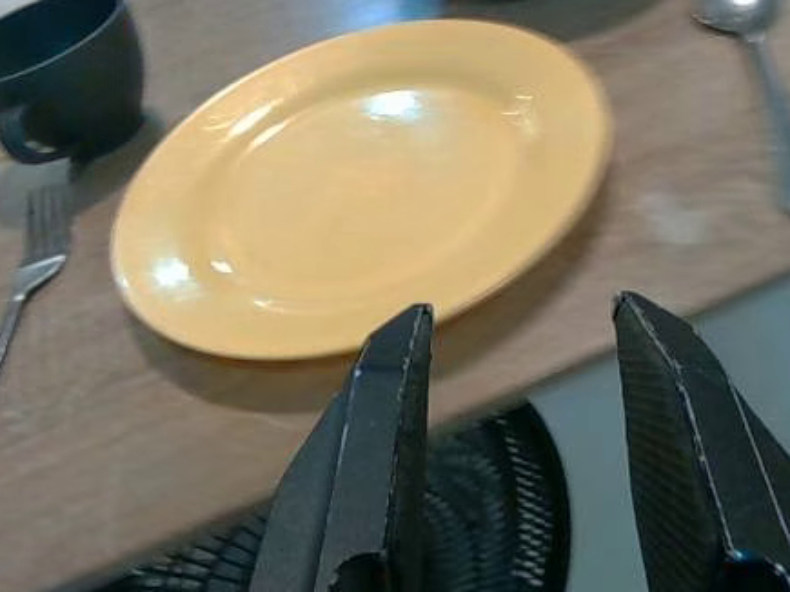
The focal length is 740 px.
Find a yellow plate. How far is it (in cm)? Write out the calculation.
Pixel: (360, 184)
Edges: (114, 273), (609, 105)
Apparent size = √((609 − 114)² + (273 − 105)²) = 523 px
True size ≈ 20.3 cm
Depth = focal length × true size ÷ apparent size = 740 × 20.3 ÷ 523 = 28.7 cm
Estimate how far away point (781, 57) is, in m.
0.313
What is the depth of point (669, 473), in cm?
8.0
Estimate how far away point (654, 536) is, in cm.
8.4
